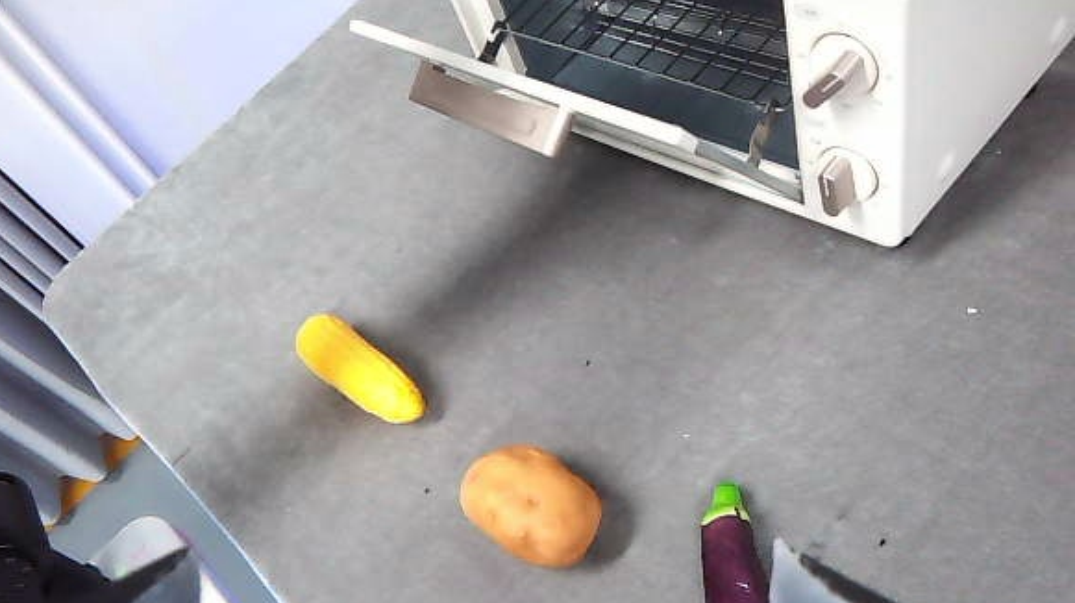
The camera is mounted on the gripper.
The photo places the oven at a depth of 16.4 inches.
Along the camera's viewing axis, the yellow vegetable located at (328, 344) is 24.2 inches out.
Side to side, the width of the yellow vegetable located at (328, 344) is about 1.6 inches.
The tan potato measures 2.3 inches across.
